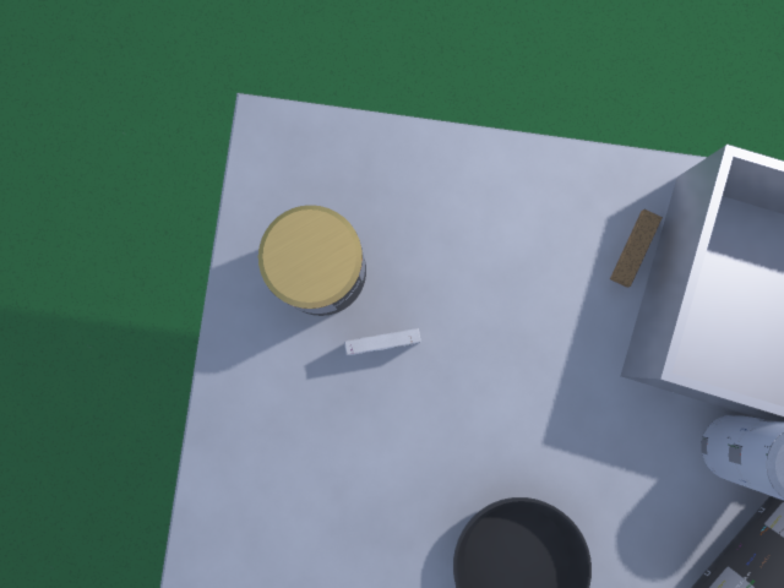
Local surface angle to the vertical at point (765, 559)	48 deg
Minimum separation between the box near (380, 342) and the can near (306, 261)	2.5 cm
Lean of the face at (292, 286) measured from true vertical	90 deg
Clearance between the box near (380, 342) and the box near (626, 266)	16.5 cm
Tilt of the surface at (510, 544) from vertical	90 deg
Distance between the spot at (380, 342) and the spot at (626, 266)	21.3 cm
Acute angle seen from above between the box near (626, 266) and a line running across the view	64 deg
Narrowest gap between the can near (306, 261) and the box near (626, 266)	20.1 cm
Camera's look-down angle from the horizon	86 deg
